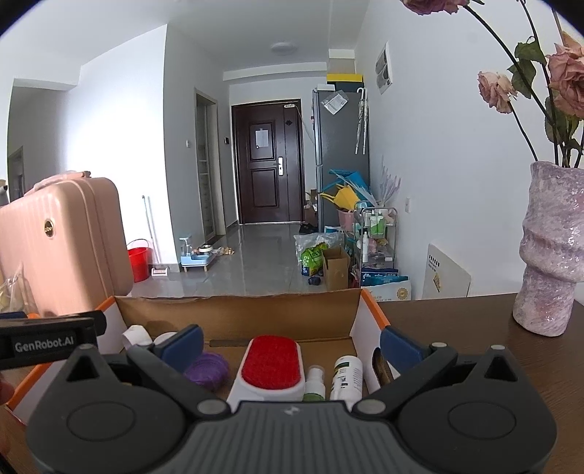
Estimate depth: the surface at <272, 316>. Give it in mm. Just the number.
315
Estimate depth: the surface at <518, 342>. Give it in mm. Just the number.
265
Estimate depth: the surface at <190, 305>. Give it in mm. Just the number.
310
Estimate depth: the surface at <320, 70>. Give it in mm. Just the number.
3426
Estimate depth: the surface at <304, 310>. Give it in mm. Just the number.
312
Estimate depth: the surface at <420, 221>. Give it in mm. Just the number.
1354
